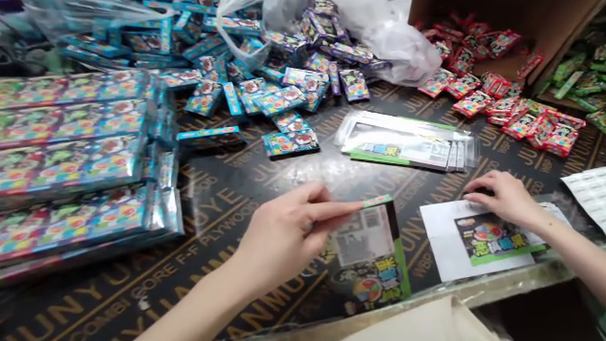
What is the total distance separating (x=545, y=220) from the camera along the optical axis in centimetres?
32.0

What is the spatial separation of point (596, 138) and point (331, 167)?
0.55 m

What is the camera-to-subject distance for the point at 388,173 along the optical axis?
1.640ft

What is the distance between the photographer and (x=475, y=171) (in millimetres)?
472

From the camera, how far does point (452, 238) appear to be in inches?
16.69

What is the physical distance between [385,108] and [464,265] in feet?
1.30

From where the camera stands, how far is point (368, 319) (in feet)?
1.24

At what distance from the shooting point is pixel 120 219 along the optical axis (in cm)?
45.2

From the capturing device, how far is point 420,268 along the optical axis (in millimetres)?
416

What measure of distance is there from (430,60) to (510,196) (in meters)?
0.38

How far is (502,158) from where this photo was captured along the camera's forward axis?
1.570 ft

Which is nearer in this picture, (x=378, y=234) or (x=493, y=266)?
(x=378, y=234)

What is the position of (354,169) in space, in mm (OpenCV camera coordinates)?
(86, 0, 517)

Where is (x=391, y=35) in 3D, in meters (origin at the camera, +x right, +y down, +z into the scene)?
(0.164, -0.361, 0.544)

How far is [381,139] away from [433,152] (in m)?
0.10

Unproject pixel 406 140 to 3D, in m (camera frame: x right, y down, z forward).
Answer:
(0.180, -0.066, 0.516)

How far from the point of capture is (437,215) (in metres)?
0.45

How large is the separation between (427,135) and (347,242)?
0.31 metres

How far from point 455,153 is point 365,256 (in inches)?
11.27
